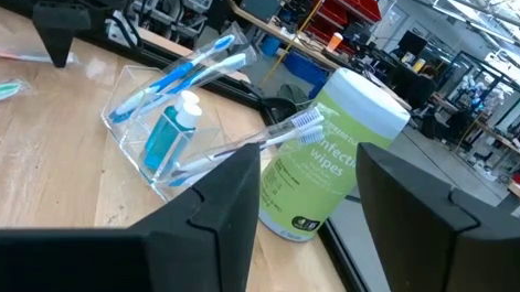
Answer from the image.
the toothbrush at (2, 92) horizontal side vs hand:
left
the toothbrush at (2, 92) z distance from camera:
0.369 metres
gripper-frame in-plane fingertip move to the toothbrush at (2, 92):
left: 0.294 metres / down: 0.070 metres
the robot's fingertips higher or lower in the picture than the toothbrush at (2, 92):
lower
